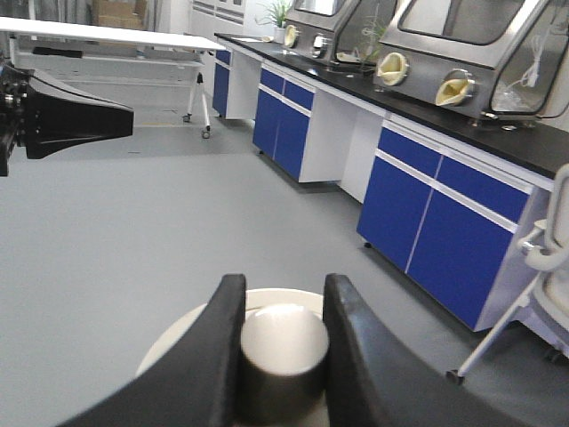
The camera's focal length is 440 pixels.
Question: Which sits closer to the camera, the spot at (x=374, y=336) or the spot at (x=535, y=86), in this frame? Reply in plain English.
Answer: The spot at (x=374, y=336), by the look of it.

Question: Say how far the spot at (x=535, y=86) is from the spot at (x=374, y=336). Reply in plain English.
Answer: ~2.04 metres

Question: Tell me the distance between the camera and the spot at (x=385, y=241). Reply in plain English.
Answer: The spot at (x=385, y=241) sits about 2.07 metres away.

